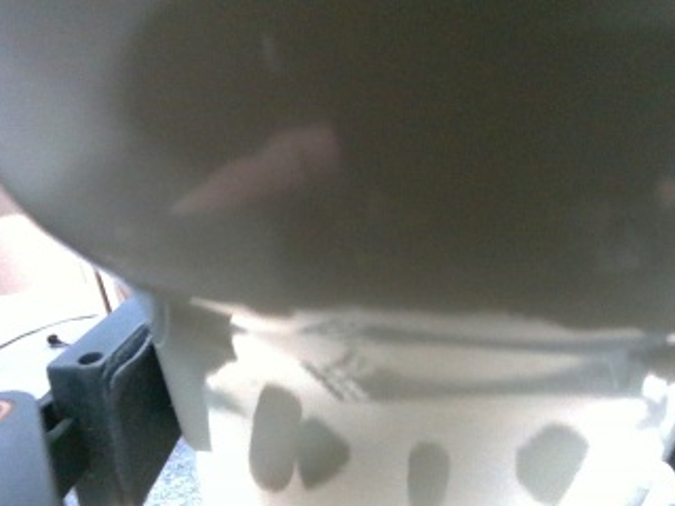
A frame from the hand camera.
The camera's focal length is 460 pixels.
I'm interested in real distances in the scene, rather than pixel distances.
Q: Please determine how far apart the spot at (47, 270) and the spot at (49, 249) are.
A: 0.07 metres.
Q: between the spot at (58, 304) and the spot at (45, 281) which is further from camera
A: The spot at (58, 304).
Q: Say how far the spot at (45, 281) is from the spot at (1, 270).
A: 0.11 metres.
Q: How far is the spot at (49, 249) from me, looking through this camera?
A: 1.32 metres.
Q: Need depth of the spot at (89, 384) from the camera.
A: 0.07 metres.
